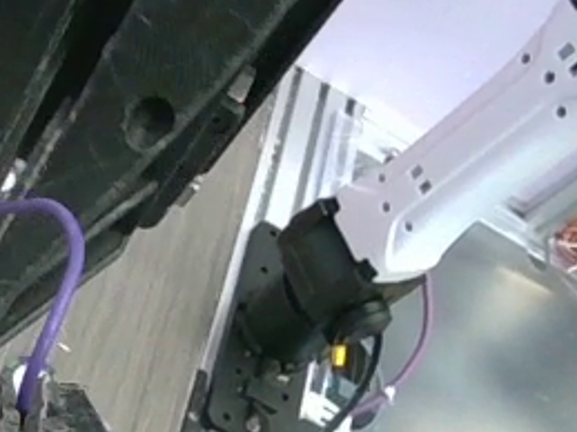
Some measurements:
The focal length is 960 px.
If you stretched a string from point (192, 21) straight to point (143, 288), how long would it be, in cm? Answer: 56.3 centimetres
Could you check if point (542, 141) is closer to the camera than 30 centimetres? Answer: no
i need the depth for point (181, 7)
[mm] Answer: 157 millimetres
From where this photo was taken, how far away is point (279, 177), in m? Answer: 0.860 metres
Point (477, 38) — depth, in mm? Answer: 912 millimetres
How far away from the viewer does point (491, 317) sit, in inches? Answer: 36.0 inches
